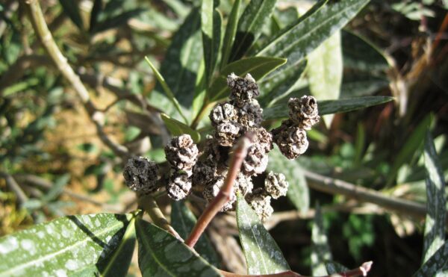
**The brown stem located at (222, 193) vs the grey seed pod located at (181, 152): is the first one farther from the camera?**
No.

**Is the gap between the camera and the dried seed pod located at (141, 175) smaller than 50 centimetres?**
Yes.

**Tell me how far into the scene the green leaf located at (433, 201) sits, measured from the camera. I need it in cm. Leave out the unit.**
30.4

**What is the depth value of the spot at pixel (213, 152), in cm? Leave out the unit.**
23.8

**How distant is the green leaf located at (433, 201) from the dried seed pod located at (141, 175), in cm? Leave out the unit.**
14.2

**I'm wondering how far the grey seed pod located at (181, 152) is from the brown stem located at (222, 193). I need it in cm. Leave out the unit.**
3.9

